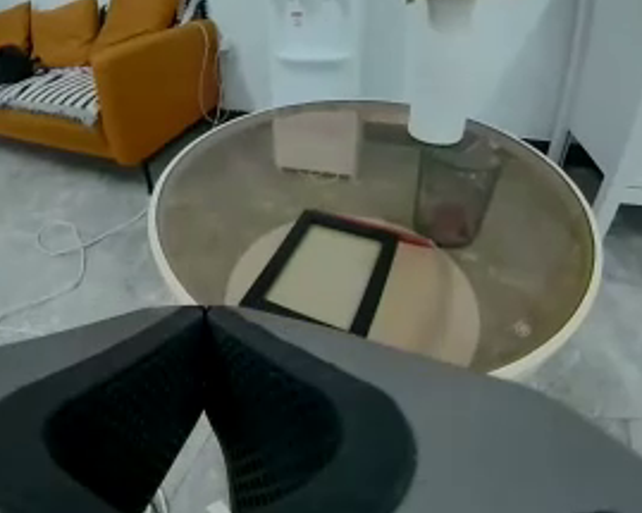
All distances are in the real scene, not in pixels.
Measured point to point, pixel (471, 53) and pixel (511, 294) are thirty-five centimetres apart.
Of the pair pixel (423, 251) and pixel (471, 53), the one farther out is pixel (471, 53).
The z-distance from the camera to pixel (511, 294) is thirty-eight centimetres.
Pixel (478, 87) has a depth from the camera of one hundred twenty-six centimetres.
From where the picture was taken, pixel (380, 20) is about one hundred fifteen centimetres away.
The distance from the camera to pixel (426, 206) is forty-seven centimetres.
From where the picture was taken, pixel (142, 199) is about one hundred sixteen centimetres away.
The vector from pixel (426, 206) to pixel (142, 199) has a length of one hundred two centimetres.
